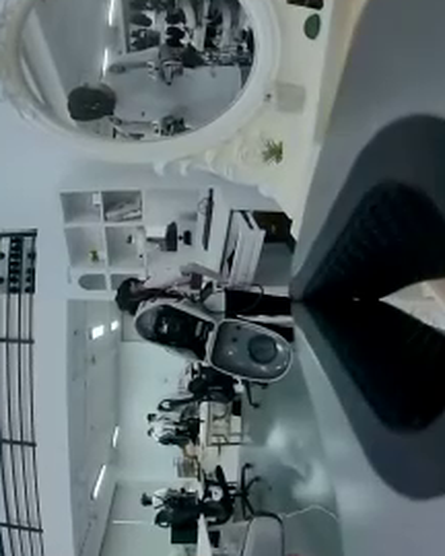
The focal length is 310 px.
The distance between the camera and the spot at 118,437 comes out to 5.21 m.
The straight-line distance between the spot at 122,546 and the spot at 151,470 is 1.79 m.
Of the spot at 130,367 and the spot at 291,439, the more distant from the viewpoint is the spot at 130,367.
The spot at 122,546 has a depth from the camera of 4.64 m.
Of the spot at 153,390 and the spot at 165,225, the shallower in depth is the spot at 165,225.
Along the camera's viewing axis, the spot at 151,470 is 5.13 m out.
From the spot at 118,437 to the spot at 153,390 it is 1.21 m.
